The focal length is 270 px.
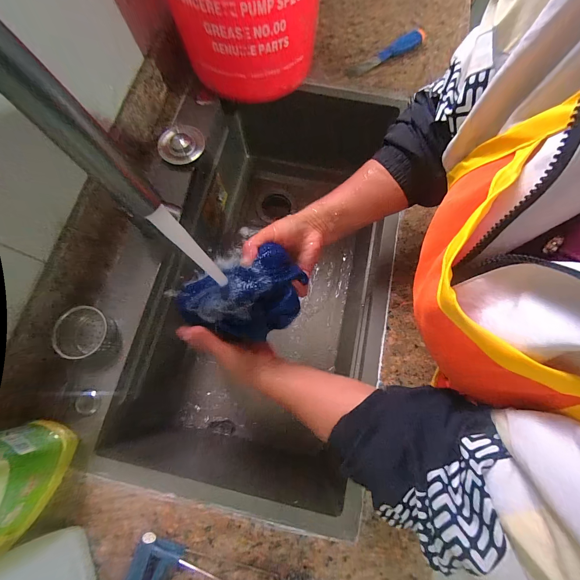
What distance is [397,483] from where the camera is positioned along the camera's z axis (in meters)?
0.222

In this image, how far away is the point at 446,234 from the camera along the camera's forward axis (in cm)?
22.1

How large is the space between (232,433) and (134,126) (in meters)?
0.606

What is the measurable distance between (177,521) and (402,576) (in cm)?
29.1

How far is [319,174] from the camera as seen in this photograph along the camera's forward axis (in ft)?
2.331

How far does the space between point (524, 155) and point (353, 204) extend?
0.181 metres

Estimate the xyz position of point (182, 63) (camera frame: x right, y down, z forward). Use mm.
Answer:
(-217, -459, 547)

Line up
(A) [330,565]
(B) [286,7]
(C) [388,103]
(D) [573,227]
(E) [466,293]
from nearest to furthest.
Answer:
(D) [573,227] < (E) [466,293] < (A) [330,565] < (B) [286,7] < (C) [388,103]

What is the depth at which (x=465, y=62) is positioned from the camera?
0.227m

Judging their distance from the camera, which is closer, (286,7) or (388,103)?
(286,7)

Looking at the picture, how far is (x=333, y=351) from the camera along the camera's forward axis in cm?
59.9

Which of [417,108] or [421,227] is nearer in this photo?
[417,108]

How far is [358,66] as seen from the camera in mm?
559

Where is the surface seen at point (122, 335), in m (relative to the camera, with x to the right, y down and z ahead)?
(-0.265, 0.072, 0.429)

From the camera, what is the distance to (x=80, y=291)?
0.412 meters

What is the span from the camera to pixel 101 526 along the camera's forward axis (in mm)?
350

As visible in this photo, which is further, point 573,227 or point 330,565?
point 330,565

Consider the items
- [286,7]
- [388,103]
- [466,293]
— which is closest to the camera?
[466,293]

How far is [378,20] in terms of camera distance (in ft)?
1.950

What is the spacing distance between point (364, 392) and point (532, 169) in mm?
237

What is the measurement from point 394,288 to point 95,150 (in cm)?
40.5

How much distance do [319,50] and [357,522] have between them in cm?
84.2

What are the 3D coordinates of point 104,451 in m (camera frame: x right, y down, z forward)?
(-0.266, 0.232, 0.388)
